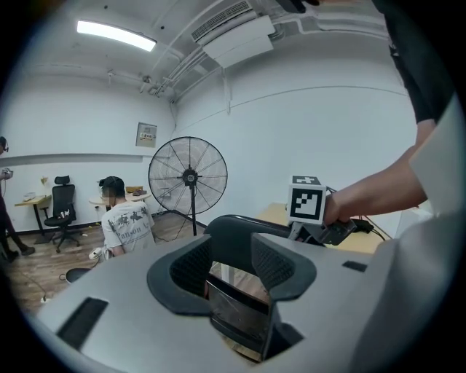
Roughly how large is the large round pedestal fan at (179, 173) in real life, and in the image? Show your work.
Real size ~ 79.5 cm
Opposite edges: (153, 156), (218, 200)
Size in pixels = sqrt((218 - 153)**2 + (200 - 156)**2) = 78 px
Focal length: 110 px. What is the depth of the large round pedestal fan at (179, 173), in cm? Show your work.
Depth = focal length * real size / size in pixels = 110 * 79.5 / 78 = 112.1 cm
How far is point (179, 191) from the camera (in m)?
1.049
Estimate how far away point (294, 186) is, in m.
0.167
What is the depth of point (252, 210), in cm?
152.6
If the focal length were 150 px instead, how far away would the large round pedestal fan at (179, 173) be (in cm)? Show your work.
Depth = focal length * real size / size in pixels = 150 * 79.5 / 78 = 152.9 cm
